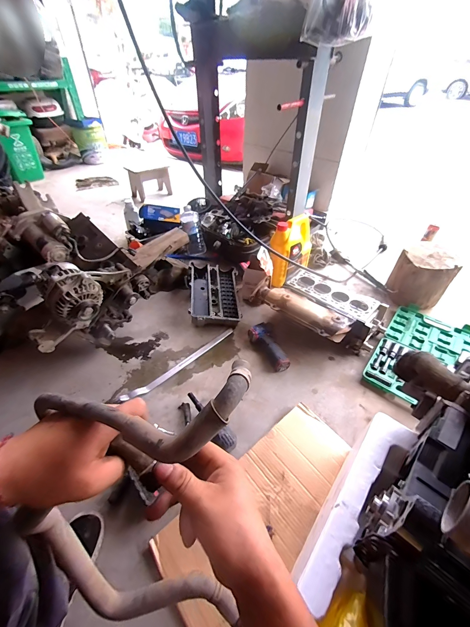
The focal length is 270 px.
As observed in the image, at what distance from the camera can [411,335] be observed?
104.2 centimetres

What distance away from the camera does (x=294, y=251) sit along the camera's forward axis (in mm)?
1188

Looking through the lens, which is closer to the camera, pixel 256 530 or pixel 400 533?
pixel 256 530

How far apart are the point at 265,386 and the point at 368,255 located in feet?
3.331

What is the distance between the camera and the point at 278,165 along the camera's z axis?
66.72 inches

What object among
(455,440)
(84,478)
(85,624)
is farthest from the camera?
(85,624)

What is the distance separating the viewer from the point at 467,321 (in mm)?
1094

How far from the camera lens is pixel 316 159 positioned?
60.60 inches

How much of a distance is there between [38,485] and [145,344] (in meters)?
0.809

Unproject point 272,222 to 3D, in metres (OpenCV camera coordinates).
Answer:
(0.196, -0.468, 1.405)

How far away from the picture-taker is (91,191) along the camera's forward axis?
208.5 centimetres

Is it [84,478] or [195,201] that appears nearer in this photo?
[84,478]

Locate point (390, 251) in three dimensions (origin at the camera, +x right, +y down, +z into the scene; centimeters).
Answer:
(85.1, -34.0, 148.6)

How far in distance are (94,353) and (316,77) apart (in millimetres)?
1323

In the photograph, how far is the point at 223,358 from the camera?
981mm

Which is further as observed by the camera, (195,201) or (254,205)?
(195,201)

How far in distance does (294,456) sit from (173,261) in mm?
951

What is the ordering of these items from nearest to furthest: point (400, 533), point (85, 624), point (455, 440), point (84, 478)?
point (84, 478), point (400, 533), point (455, 440), point (85, 624)

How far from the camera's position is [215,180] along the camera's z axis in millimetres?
1659

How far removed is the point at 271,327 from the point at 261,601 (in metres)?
0.859

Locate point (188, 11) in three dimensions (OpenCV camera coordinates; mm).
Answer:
(-204, -1329, 1195)

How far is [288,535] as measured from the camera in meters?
0.614

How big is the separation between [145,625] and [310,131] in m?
1.585
